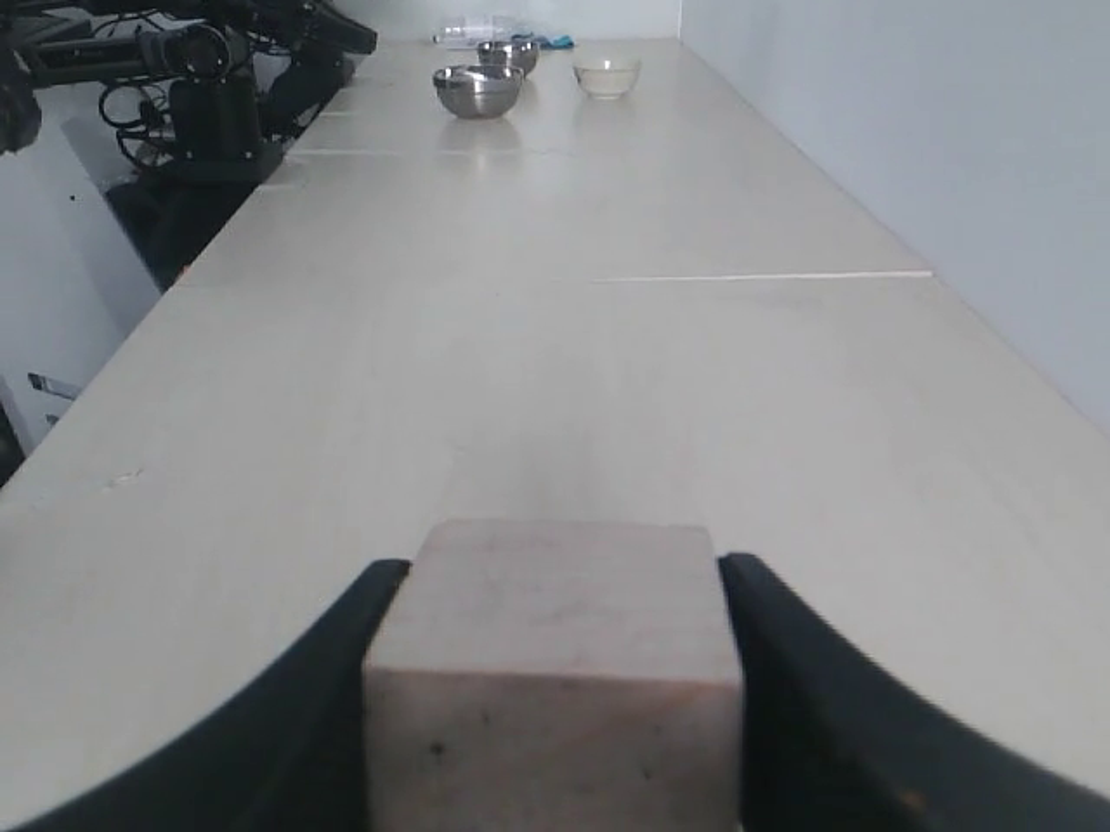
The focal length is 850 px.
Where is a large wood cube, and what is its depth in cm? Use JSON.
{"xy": [552, 676], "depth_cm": 8.6}
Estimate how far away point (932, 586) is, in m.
0.455
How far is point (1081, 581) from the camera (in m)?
0.459
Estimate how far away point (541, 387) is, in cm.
63.0
